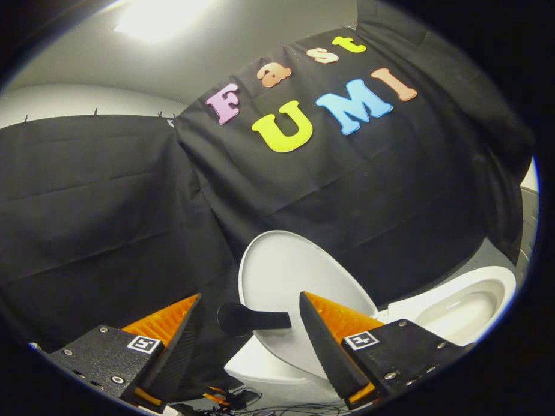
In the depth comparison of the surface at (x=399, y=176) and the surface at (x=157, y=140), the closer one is the surface at (x=399, y=176).
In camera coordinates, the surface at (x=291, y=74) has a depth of 97.0 centimeters.
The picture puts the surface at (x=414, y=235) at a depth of 86.6 centimeters.
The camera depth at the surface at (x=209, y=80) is 148.2 centimeters.
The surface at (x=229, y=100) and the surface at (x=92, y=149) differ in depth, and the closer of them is the surface at (x=92, y=149).
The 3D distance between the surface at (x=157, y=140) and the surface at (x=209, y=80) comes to 105.9 centimeters.
